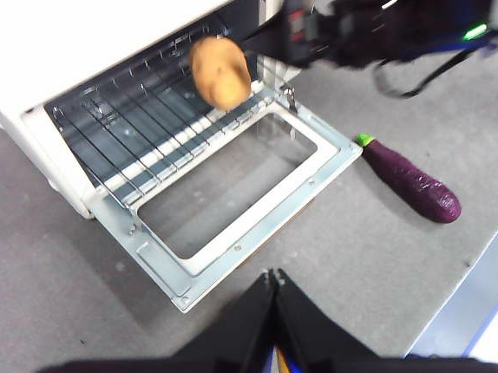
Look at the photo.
Q1. Does the eggplant fall inside the left half of the frame?
A1. No

Q2. Cropping away the lower part of the picture bit by bit, which of the potato or the eggplant is the last to remain?
A2. The potato

Q3. Which side of centre would the eggplant appear on in a copy of this photo wrongly mirrored left-to-right twice, right or left?
A3. Right

